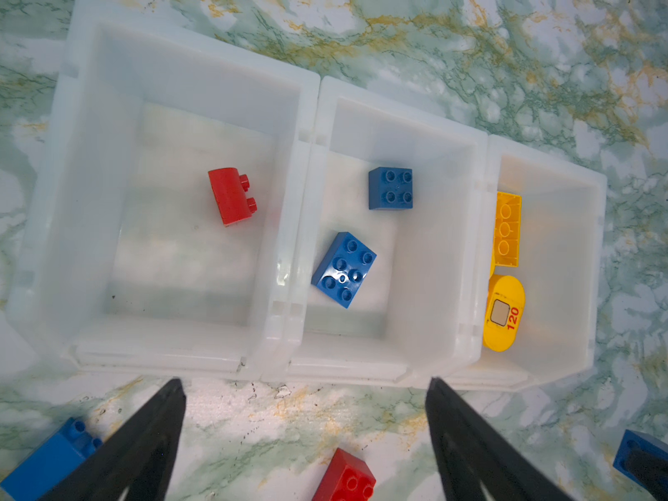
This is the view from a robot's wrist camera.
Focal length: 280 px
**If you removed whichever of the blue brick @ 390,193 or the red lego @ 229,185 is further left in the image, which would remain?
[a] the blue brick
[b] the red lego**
[a]

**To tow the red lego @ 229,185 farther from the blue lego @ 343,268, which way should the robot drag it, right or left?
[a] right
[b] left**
[b]

